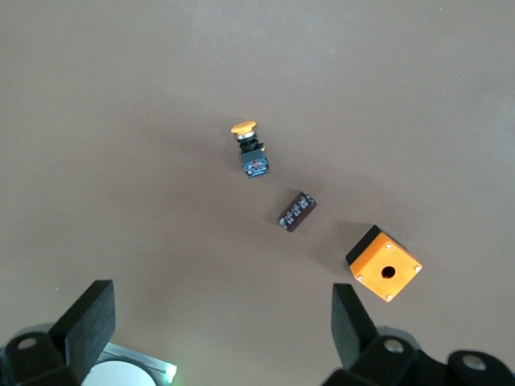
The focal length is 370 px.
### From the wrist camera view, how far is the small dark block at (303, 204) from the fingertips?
Looks like 16.6in.

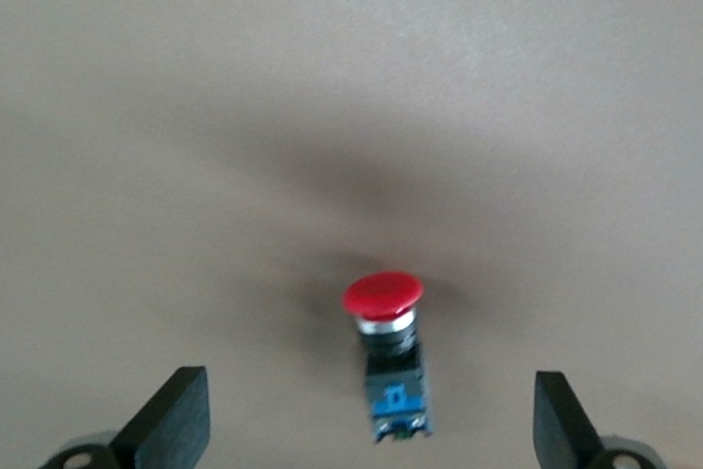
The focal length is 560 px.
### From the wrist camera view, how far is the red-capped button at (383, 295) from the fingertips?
Looks like 4.0in.

